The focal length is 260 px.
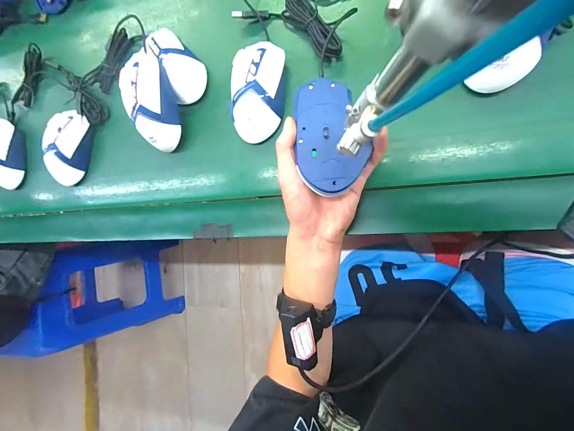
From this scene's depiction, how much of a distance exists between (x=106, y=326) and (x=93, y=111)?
3.231 feet

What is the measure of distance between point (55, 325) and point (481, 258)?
122.1 centimetres

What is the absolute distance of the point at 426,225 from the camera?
0.287 meters

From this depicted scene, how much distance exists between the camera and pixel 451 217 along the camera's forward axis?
274 millimetres

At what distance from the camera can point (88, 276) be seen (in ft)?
4.578

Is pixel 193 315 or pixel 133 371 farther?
pixel 133 371

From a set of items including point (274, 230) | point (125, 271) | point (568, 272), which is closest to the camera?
point (274, 230)

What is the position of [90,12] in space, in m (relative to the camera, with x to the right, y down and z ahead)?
(-0.362, -0.374, 0.485)

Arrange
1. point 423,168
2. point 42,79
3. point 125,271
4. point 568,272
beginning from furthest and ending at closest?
point 125,271
point 42,79
point 568,272
point 423,168

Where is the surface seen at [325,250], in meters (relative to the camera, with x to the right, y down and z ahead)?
(0.042, 0.038, 0.287)

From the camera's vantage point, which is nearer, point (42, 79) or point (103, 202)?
point (103, 202)

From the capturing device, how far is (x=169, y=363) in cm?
142.1

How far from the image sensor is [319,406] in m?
0.291

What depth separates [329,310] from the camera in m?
0.306

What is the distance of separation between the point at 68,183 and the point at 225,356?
1.146 metres

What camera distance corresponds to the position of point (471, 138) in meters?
0.283

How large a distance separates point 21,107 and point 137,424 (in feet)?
6.009

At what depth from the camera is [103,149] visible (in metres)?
0.452

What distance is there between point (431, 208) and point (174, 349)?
1.512 m

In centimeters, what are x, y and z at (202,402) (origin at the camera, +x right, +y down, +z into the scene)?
(-43.5, 95.5, 134.6)

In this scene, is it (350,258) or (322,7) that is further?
(350,258)

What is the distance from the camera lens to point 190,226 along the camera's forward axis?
15.15 inches

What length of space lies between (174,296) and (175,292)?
2.8cm
